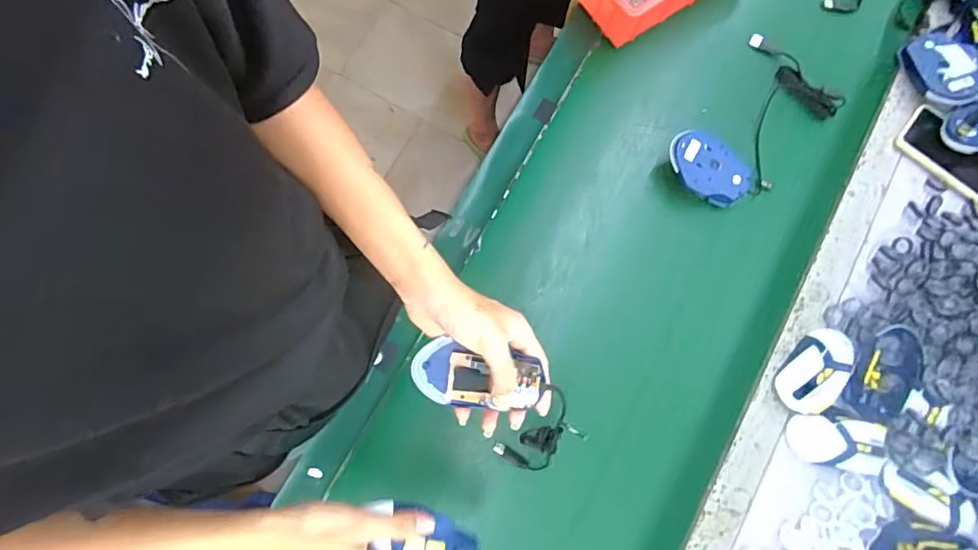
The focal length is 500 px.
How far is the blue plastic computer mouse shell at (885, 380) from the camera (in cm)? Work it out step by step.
Edges: (903, 326), (865, 421)
Actual size ~ 12.7 cm
Size in pixels = sqrt((903 - 865)**2 + (421 - 326)**2) = 102 px
Distance = focal length * actual size / size in pixels = 500 * 12.7 / 102 = 62.3 cm
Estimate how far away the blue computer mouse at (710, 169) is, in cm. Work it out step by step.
Edges: (671, 141), (748, 192)
Actual size ~ 12.3 cm
Size in pixels = sqrt((748 - 671)**2 + (192 - 141)**2) = 92 px
Distance = focal length * actual size / size in pixels = 500 * 12.3 / 92 = 66.8 cm
